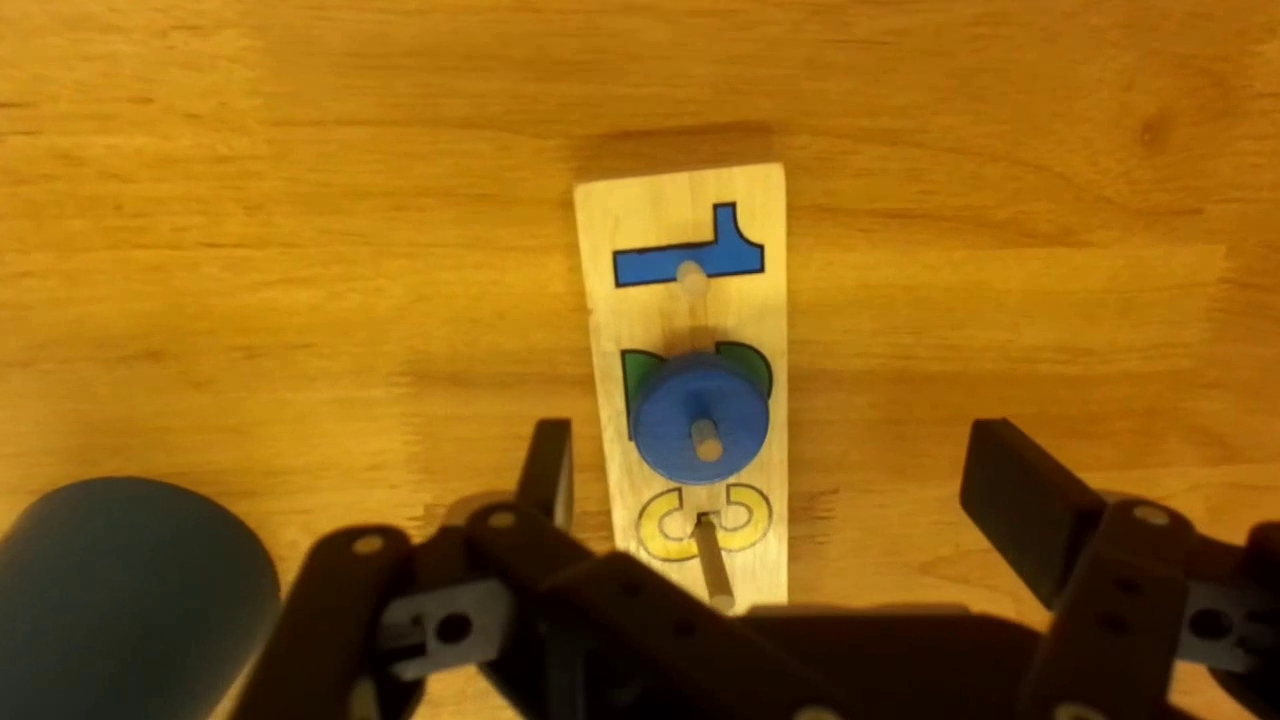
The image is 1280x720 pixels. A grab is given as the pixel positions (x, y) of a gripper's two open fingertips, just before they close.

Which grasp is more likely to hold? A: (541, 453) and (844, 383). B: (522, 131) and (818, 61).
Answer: A

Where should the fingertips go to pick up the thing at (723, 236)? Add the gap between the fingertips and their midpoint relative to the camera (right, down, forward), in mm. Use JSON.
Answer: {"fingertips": [[560, 426], [818, 398]], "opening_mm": 74, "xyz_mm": [14, 14, 210]}

